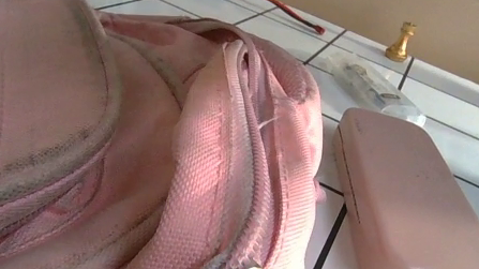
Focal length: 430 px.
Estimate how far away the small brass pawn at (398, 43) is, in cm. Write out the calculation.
Physical size ≈ 4.9 cm
Edge pixels: (393, 60), (406, 22)
Apparent size = √((406 − 393)² + (60 − 22)²) = 40 px
Distance from the camera = focal length × physical size ÷ apparent size = 430 × 4.9 ÷ 40 = 52.7 cm
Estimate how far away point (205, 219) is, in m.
0.093
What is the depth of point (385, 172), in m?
0.261
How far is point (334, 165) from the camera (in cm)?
30.6
